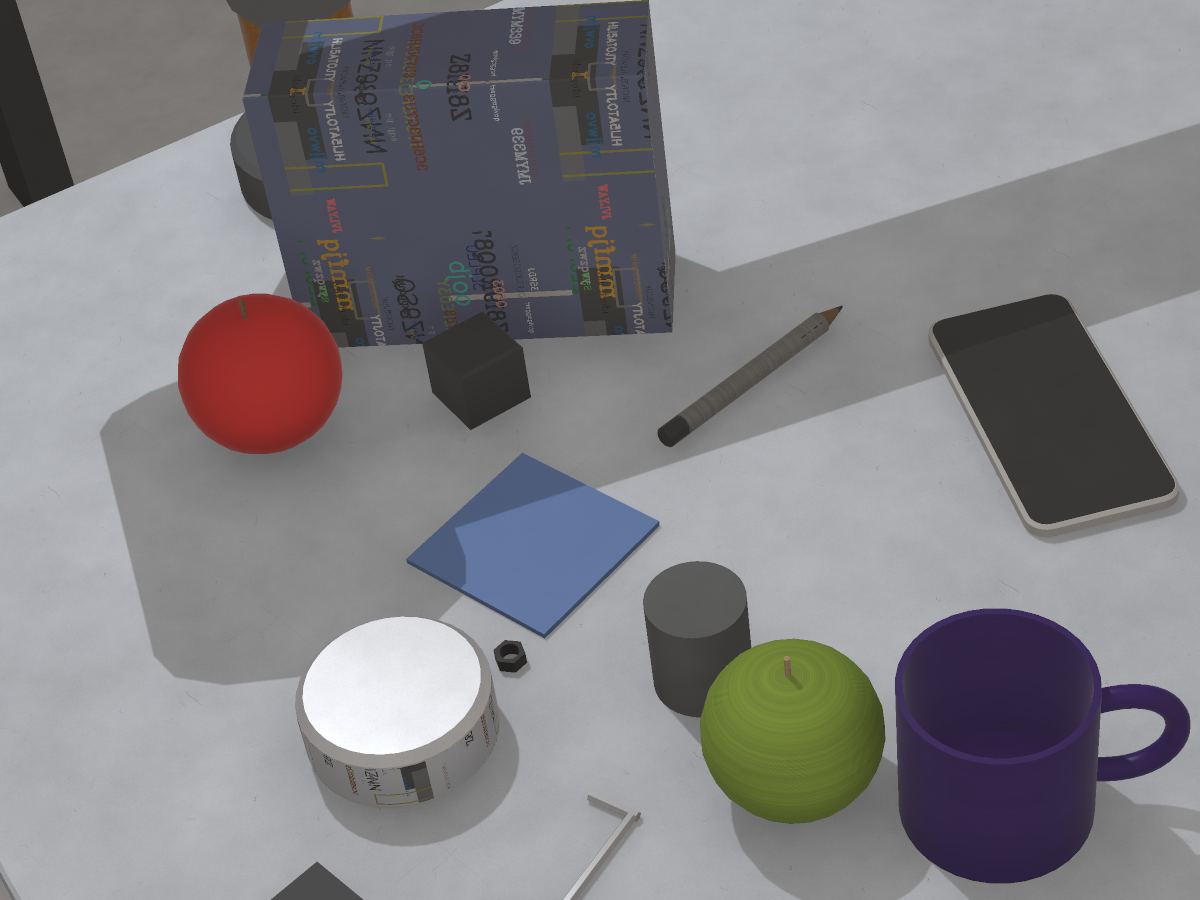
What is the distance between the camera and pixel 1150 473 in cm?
113.2

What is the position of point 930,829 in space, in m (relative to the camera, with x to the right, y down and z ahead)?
(0.132, 0.152, 0.984)

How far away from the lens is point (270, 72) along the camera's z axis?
117.2 centimetres

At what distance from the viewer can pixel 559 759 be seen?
1.058m

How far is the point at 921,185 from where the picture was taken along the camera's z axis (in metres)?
1.314

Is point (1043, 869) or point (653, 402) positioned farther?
point (653, 402)

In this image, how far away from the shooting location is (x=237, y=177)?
4.534 feet

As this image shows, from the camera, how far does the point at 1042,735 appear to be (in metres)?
1.032

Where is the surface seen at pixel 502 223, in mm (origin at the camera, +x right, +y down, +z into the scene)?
(-48, -111, 1204)

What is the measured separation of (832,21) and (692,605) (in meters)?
0.509

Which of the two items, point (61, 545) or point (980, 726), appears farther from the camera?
point (61, 545)

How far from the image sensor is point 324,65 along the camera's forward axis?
1.171 metres

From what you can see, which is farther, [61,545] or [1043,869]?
[61,545]

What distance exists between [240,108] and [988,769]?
208.4cm

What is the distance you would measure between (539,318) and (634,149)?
0.388 ft

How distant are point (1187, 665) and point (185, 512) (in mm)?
476

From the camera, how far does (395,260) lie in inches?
48.18
